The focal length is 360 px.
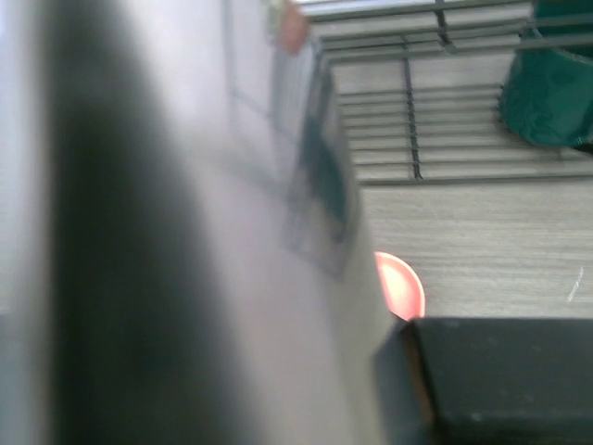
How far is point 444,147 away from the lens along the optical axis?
0.318 metres

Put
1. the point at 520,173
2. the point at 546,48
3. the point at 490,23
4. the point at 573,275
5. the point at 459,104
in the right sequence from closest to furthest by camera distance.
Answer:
the point at 546,48, the point at 573,275, the point at 520,173, the point at 459,104, the point at 490,23

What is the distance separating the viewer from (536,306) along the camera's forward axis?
9.98 inches

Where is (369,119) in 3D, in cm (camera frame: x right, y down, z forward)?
(6.8, -9.8, 34.4)

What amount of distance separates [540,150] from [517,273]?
0.370 ft

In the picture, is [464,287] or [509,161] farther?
[509,161]

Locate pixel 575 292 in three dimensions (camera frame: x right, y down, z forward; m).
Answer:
(0.196, 0.050, 0.253)

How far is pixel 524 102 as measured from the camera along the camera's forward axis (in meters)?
0.272

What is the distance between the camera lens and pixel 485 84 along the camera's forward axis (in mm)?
339

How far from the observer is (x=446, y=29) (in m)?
0.372

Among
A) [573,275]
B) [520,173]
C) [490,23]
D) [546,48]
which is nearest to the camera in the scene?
[546,48]

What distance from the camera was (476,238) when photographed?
28.2 centimetres

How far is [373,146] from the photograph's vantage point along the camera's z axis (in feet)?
1.084

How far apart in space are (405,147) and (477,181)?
0.067 metres

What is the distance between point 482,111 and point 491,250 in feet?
0.440

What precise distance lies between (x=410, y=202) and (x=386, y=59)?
167 millimetres

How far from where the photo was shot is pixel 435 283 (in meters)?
0.272

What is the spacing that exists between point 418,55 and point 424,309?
25.9cm

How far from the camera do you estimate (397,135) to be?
0.331m

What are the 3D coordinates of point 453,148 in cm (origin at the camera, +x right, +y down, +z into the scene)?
(13.6, -6.4, 31.6)

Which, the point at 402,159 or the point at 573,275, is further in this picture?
the point at 402,159

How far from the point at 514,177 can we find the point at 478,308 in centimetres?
11.7

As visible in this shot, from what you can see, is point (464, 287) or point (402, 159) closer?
point (464, 287)
